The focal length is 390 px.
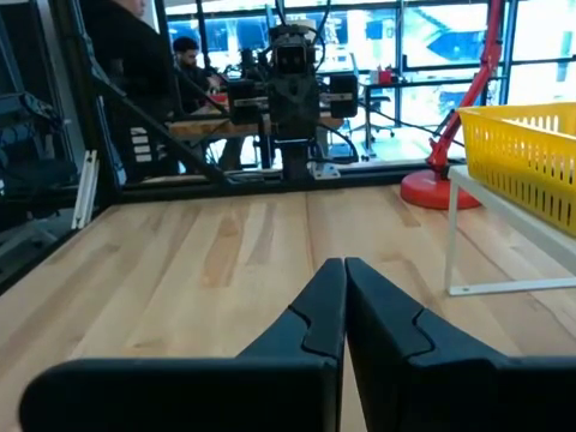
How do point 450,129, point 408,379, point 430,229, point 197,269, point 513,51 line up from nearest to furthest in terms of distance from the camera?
point 408,379
point 197,269
point 430,229
point 450,129
point 513,51

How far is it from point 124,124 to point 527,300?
71.7 cm

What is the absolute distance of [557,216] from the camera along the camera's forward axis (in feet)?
0.706

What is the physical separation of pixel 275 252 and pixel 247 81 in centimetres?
24.8

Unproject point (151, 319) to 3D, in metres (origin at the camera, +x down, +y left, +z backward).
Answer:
(0.107, 0.139, -0.411)

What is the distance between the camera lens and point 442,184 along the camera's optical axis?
64.5 cm

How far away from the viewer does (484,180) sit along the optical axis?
0.297m

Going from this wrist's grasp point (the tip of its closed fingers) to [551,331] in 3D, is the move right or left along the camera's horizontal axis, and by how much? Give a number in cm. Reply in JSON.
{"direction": "right", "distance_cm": 21.9}

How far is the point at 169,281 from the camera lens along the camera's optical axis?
47.8 centimetres

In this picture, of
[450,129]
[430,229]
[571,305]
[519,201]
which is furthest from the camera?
[450,129]

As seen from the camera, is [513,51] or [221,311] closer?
[221,311]

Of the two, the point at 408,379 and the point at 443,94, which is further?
the point at 443,94

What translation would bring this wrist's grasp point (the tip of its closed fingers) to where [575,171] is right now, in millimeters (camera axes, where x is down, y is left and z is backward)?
(-41, -132, -84)

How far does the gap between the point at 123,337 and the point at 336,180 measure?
48.2cm

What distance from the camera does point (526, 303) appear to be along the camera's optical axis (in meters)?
0.375

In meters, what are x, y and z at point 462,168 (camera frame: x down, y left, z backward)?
(-0.044, -0.163, -0.353)

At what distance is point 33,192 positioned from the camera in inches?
31.18

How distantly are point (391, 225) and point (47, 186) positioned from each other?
0.669 metres

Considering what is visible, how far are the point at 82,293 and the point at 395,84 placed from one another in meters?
3.595

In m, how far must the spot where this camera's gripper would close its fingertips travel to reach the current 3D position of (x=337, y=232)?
0.464

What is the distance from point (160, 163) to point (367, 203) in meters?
0.451

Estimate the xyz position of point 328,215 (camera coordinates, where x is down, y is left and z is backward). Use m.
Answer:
(-0.001, -0.066, -0.632)

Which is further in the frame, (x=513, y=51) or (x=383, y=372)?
(x=513, y=51)

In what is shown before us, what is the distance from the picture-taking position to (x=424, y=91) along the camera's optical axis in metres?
3.627

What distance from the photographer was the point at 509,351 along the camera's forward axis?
0.320 m

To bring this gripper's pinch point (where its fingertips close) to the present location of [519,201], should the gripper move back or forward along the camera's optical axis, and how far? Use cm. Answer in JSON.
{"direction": "forward", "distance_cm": 14.4}

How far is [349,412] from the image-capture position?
0.281 m
